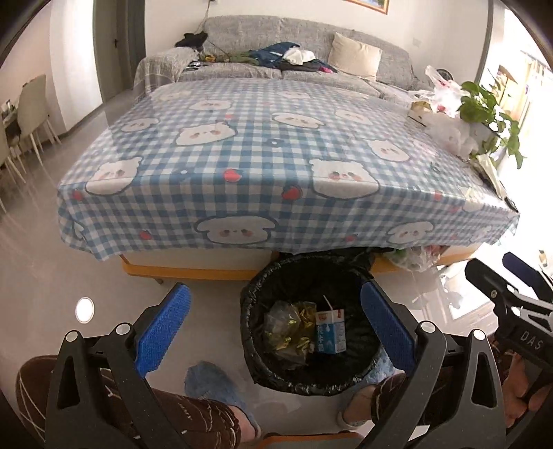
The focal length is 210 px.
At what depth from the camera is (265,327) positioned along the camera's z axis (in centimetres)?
46.6

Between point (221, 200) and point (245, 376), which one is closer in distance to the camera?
point (221, 200)

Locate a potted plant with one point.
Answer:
(484, 107)

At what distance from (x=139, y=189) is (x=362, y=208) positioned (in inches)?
12.70

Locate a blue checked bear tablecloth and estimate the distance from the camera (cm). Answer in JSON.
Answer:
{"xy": [259, 155], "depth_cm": 28.8}

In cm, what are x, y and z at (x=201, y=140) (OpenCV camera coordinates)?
(-11.8, -14.0, 30.9)

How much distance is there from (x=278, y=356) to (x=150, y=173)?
0.465m

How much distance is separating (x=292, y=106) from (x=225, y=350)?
65.8 cm

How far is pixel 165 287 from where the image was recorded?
609mm

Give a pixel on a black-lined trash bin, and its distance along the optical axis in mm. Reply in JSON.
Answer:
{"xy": [256, 345], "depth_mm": 334}

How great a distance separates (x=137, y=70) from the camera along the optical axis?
0.819 meters

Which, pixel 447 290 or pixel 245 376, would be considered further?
pixel 447 290

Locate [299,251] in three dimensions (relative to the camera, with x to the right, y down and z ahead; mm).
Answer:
(45, 44, 379)

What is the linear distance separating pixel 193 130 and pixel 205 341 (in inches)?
21.22

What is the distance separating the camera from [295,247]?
365mm

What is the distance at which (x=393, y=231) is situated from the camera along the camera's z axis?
362 millimetres

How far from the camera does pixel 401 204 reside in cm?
30.2

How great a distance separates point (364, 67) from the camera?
126.0cm

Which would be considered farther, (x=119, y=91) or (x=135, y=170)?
(x=119, y=91)

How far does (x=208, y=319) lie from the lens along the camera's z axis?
56.8 centimetres
